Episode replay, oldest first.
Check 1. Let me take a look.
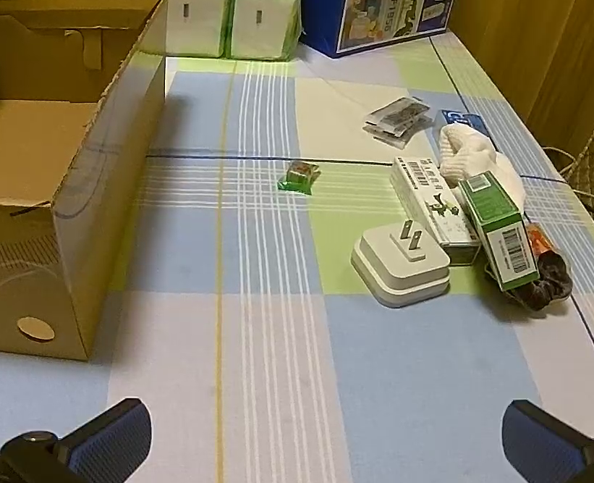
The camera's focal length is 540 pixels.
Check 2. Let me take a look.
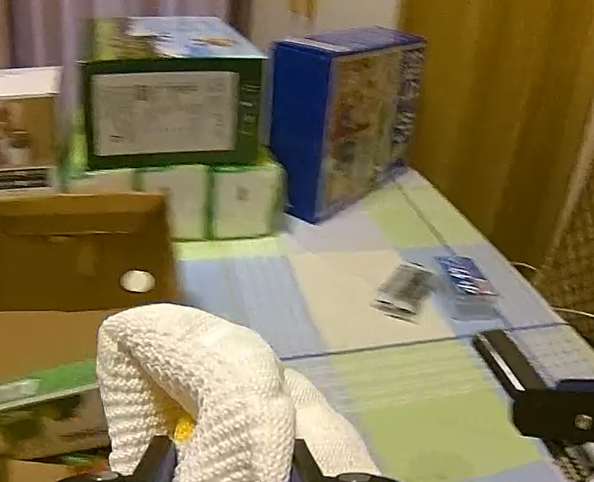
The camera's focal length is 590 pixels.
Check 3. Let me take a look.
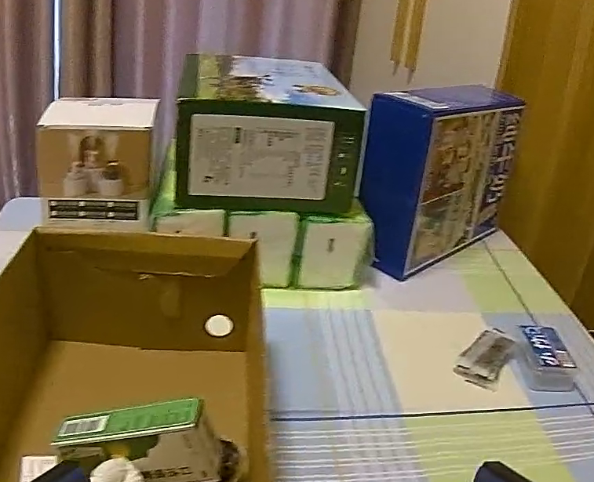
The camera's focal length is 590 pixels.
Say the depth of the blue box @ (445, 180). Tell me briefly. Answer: It's about 736 mm away.
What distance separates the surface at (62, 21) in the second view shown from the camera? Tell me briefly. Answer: 1449 mm.
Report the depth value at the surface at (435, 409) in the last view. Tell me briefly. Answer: Depth: 545 mm.
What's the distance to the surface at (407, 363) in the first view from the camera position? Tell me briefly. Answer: The surface at (407, 363) in the first view sits about 362 mm away.
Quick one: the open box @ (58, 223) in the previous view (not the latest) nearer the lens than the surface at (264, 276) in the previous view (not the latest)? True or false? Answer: true
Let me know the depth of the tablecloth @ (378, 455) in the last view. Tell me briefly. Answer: The depth is 485 mm.
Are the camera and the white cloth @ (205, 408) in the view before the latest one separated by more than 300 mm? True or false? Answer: false
